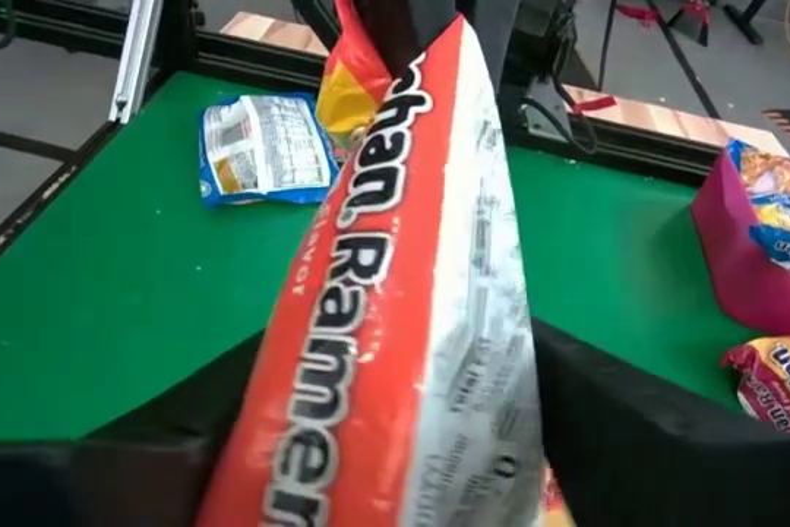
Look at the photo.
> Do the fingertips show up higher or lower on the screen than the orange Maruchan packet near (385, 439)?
higher
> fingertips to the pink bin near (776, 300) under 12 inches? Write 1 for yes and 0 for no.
0
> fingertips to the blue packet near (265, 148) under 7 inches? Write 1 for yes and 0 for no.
0
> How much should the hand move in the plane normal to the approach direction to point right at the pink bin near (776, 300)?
right: 12.0 inches, down: 4.0 inches
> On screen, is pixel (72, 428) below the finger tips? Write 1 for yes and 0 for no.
1
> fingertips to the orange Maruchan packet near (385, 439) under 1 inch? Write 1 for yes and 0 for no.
0
